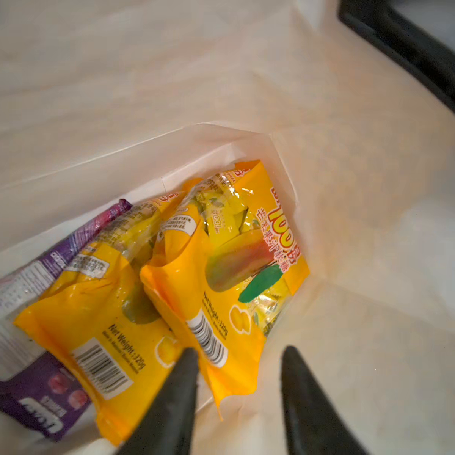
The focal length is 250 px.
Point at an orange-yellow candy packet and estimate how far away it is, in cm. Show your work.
Position in the image: (226, 267)
Endpoints: (188, 194), (262, 348)
Size in the image = sqrt((262 - 188)^2 + (348 - 194)^2) = 171 px
Physical size: about 14.1 cm
Depth = focal length * physical size / size in the image = 250 * 14.1 / 171 = 20.6 cm
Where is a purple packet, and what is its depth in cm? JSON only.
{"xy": [4, 368], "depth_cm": 15.6}
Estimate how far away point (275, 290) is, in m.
0.237
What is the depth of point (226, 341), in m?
0.194
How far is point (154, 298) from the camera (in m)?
0.159
